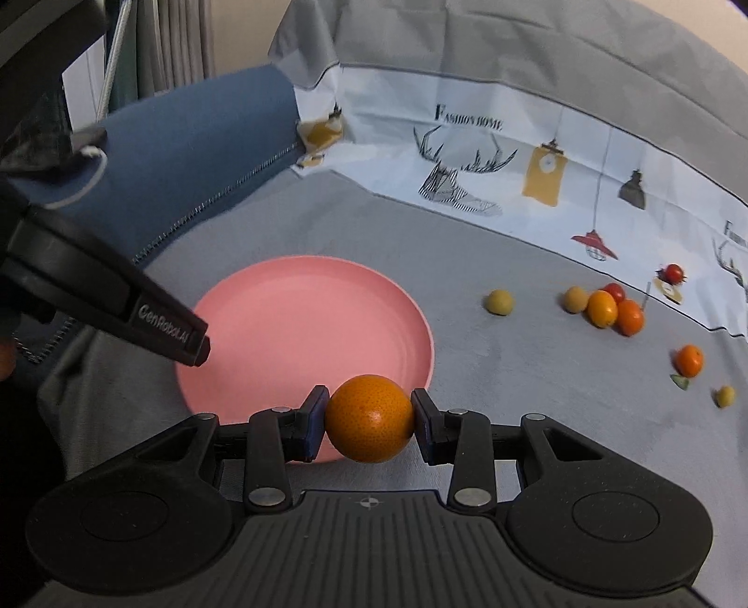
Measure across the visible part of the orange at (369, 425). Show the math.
True size ≈ 3.3 cm
Edge pixels: (369, 374), (369, 463)
Apparent size = 463 - 374 = 89 px
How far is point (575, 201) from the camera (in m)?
0.482
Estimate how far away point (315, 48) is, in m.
0.476
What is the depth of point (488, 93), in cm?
46.5
